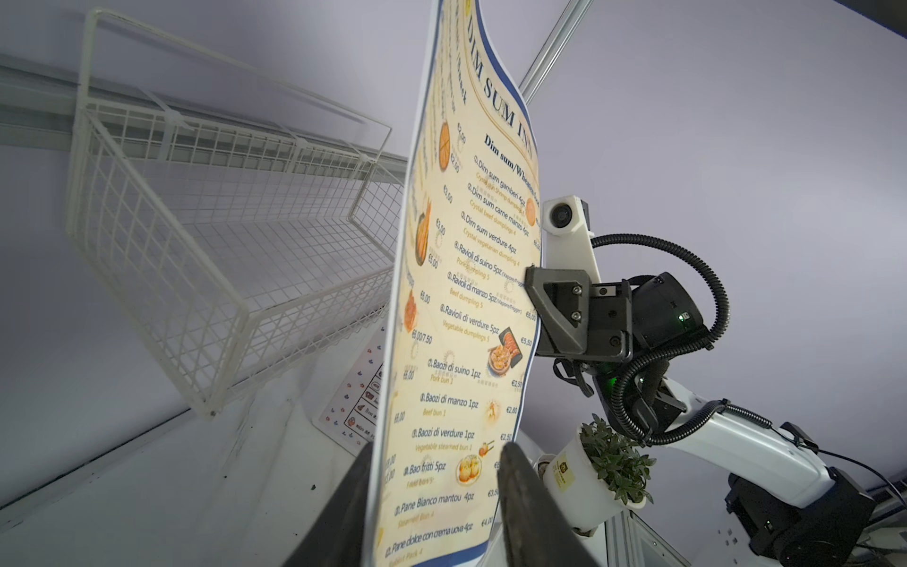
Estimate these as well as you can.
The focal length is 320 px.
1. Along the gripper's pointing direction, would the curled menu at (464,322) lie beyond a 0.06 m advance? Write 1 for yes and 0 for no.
1
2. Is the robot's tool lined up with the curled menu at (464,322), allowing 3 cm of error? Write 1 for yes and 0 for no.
1
